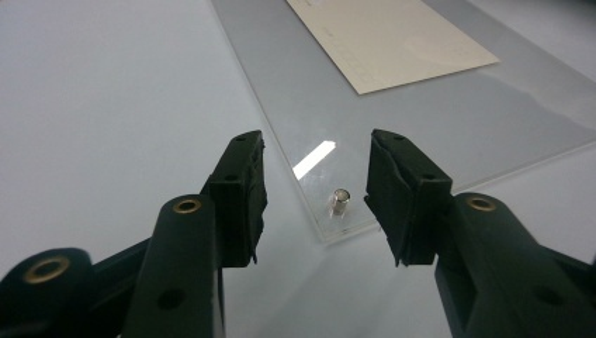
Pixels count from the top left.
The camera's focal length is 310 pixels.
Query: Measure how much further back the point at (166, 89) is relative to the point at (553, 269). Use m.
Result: 0.16 metres
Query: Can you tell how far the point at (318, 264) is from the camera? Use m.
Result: 0.14 metres
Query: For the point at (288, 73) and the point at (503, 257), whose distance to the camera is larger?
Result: The point at (288, 73)
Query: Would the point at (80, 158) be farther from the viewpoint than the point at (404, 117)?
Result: No
